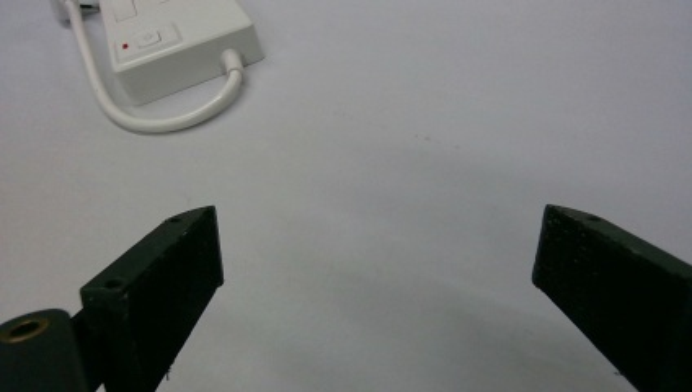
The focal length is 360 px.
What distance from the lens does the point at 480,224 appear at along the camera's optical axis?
5.65 inches

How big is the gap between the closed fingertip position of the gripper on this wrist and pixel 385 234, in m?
0.035

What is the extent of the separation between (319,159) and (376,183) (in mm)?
32

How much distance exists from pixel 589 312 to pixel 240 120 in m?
0.178

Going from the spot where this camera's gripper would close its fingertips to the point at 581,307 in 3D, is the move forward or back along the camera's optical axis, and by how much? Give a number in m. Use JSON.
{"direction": "back", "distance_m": 0.033}

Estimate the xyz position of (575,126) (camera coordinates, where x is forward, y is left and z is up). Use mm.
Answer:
(171, -111, 33)

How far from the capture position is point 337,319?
12.7 centimetres

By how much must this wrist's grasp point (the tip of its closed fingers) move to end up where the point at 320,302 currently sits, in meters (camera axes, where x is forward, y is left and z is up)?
(0.019, 0.018, -0.033)

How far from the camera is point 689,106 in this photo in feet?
0.560

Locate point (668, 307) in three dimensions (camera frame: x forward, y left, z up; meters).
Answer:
(0.062, -0.057, -0.020)

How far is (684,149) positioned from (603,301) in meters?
0.133

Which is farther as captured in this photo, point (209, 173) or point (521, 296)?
point (209, 173)

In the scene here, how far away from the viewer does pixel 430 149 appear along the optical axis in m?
0.171

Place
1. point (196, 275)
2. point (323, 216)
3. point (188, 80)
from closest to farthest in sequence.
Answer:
point (196, 275) → point (323, 216) → point (188, 80)

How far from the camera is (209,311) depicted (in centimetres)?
13.3

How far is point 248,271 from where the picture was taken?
0.464 ft

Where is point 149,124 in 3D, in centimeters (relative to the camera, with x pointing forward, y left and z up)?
(19.5, 10.8, 3.9)

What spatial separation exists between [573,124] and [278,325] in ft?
0.536

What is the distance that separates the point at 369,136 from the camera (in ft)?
0.591

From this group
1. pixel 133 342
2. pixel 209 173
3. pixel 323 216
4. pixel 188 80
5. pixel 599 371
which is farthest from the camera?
pixel 188 80

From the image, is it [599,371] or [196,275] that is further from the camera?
[599,371]

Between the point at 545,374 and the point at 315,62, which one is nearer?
the point at 545,374

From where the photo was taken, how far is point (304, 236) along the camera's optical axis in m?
0.149

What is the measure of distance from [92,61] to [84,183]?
0.327 feet

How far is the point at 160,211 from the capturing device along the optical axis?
0.540ft

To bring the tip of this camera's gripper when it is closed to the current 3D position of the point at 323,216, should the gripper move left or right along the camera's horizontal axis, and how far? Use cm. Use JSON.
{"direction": "left", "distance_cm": 1.8}

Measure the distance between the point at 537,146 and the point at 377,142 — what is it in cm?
7.5
